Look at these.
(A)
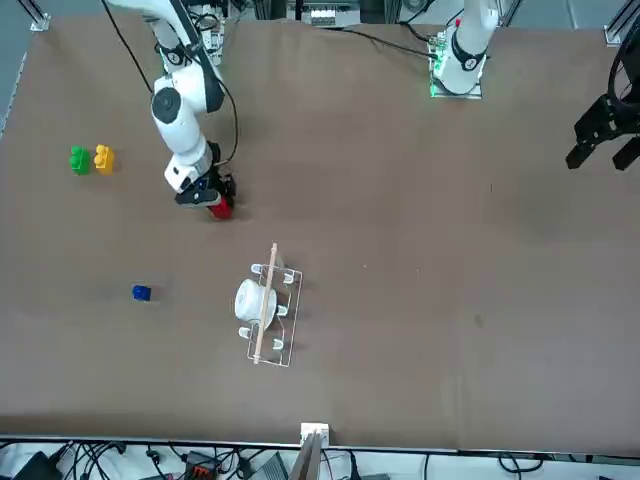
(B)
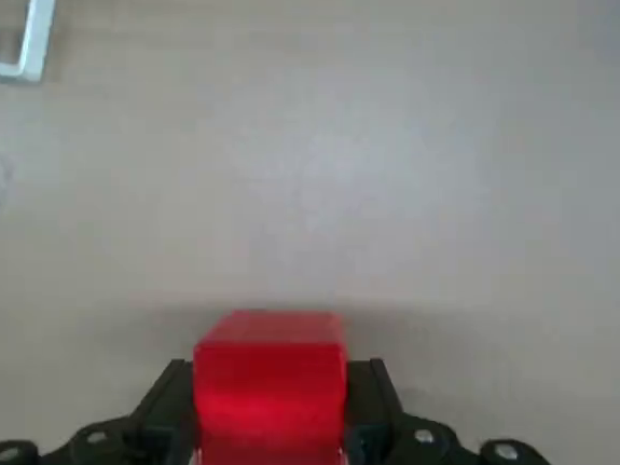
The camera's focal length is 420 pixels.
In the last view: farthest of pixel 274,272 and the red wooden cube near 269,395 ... pixel 274,272
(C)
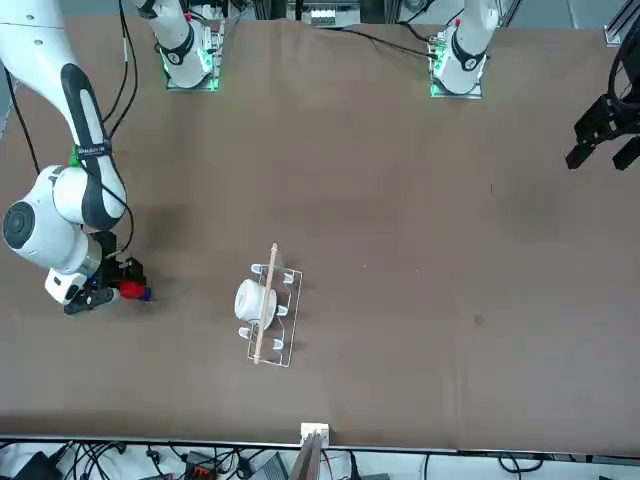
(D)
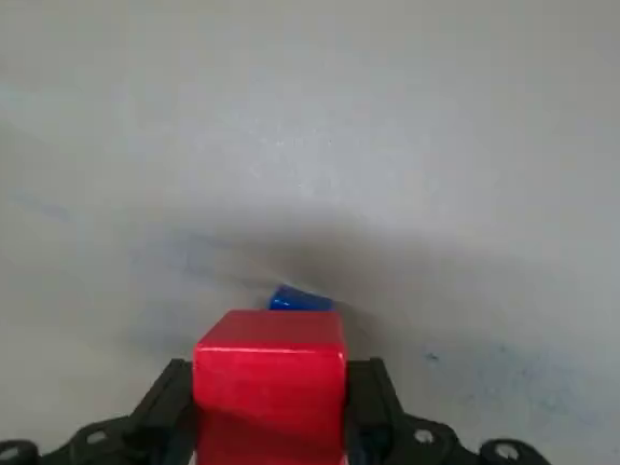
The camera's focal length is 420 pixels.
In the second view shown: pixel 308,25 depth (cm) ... 22.3
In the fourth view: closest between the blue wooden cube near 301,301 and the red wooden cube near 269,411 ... red wooden cube
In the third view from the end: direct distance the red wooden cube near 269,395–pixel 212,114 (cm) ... 15.7
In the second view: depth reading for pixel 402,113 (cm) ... 21.9
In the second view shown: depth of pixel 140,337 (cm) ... 22.1
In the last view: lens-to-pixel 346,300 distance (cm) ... 23.7
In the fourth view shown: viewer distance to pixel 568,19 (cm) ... 22.6
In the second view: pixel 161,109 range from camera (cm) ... 22.4
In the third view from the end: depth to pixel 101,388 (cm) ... 22.1
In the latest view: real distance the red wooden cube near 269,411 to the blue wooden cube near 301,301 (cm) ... 10.0
